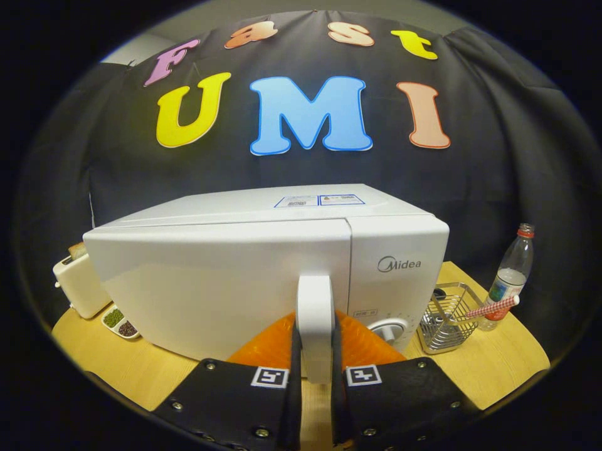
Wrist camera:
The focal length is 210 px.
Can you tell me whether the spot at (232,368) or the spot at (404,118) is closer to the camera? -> The spot at (232,368)
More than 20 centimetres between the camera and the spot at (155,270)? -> No
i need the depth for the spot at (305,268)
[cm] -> About 12.1 centimetres
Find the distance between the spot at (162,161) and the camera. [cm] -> About 54.3 centimetres
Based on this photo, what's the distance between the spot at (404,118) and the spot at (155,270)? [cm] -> About 69.1 centimetres
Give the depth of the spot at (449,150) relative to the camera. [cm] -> About 48.2 centimetres
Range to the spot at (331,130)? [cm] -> About 51.6 centimetres
